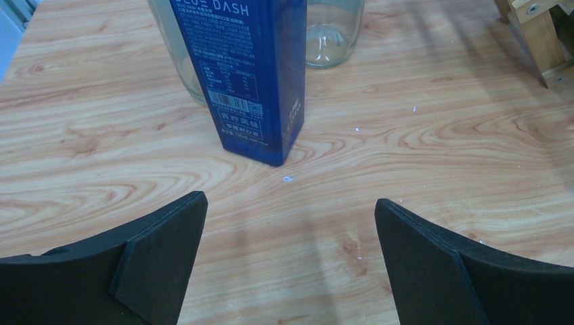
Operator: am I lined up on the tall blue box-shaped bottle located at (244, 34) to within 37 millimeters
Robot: No
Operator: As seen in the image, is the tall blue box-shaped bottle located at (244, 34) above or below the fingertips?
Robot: Above
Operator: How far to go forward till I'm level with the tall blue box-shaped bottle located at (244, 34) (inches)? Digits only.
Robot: 2.6
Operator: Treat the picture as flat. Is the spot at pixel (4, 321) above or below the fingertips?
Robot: Below
